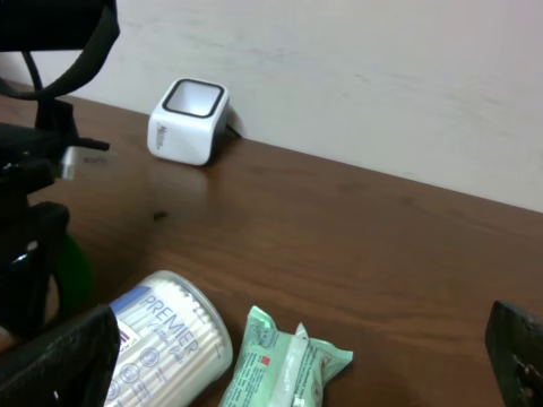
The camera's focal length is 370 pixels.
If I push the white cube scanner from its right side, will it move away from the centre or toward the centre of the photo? Away from the centre
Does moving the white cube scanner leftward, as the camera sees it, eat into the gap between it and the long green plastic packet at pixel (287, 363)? No
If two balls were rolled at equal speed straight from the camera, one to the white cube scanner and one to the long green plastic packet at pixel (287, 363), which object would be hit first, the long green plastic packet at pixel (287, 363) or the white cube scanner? The long green plastic packet
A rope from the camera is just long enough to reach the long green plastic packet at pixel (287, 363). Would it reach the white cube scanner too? No
